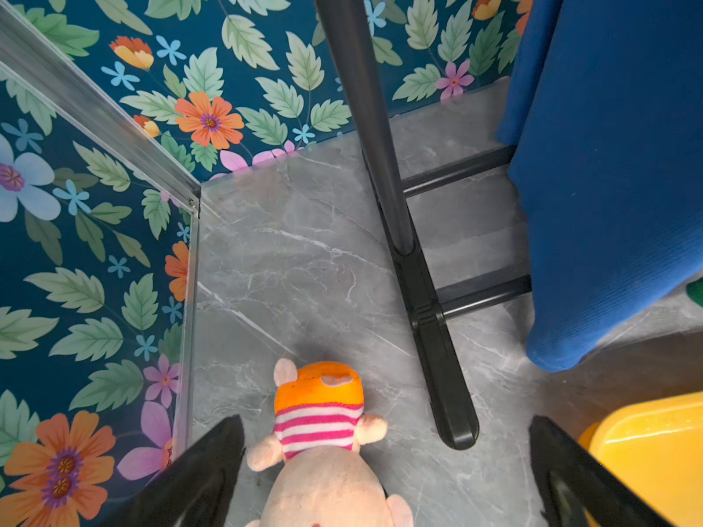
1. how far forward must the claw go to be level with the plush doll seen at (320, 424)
The plush doll seen at (320, 424) is 10.3 cm ahead.
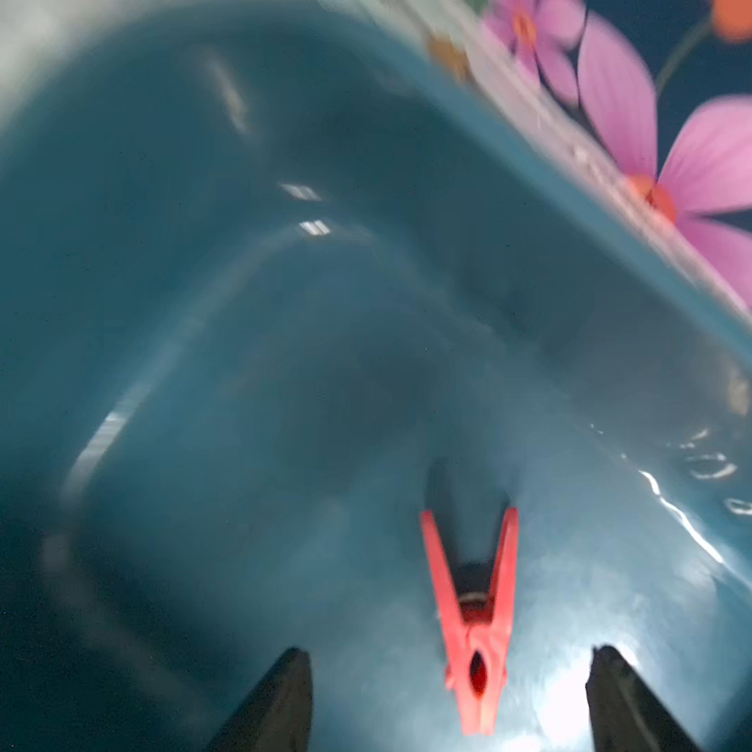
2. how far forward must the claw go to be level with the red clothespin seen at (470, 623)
The red clothespin seen at (470, 623) is 3.2 cm ahead.
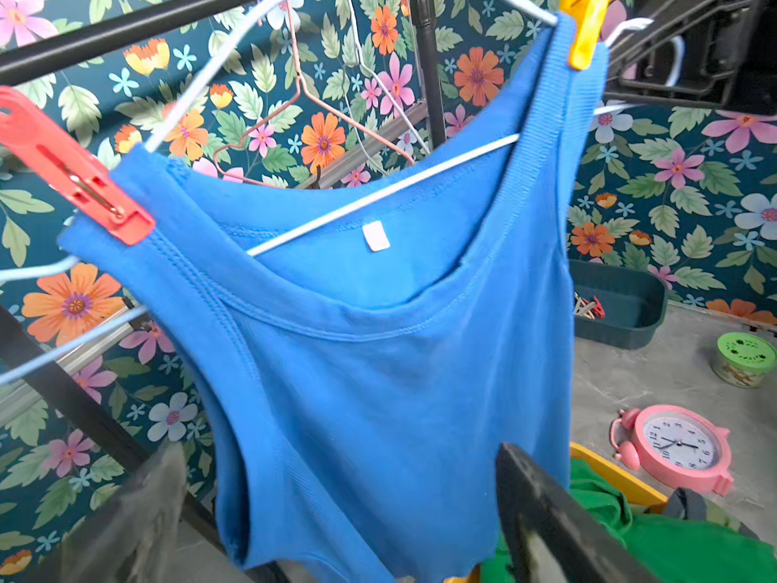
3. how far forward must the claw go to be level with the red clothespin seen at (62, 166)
The red clothespin seen at (62, 166) is 6.9 cm ahead.
